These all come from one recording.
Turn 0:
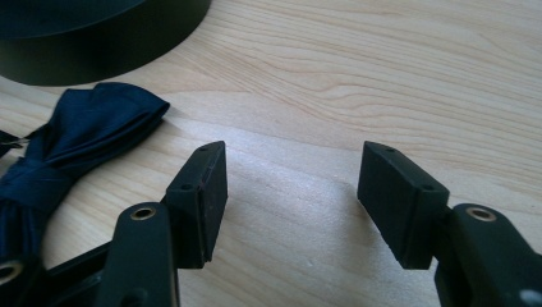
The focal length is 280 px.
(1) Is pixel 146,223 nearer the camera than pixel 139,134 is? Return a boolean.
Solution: true
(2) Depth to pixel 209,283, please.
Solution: I'd estimate 9.8 centimeters.
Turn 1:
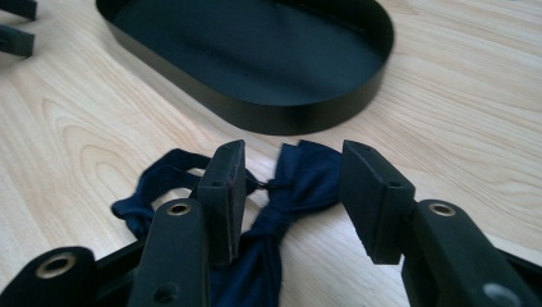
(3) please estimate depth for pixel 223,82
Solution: Somewhere near 22.1 centimeters.
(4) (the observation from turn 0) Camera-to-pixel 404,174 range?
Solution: 7.1 centimeters.
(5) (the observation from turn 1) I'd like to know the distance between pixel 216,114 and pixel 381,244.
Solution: Close to 15.3 centimeters.
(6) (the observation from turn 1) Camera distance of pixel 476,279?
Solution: 4.9 centimeters, roughly.
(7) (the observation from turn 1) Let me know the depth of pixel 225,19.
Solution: Close to 27.3 centimeters.
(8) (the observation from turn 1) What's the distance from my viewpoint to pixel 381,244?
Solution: The depth is 7.9 centimeters.
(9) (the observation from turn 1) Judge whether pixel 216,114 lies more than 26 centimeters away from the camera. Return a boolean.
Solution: false
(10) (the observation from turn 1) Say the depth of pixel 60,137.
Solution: I'd say 20.4 centimeters.
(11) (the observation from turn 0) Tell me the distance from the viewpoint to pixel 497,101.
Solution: I'd say 13.3 centimeters.
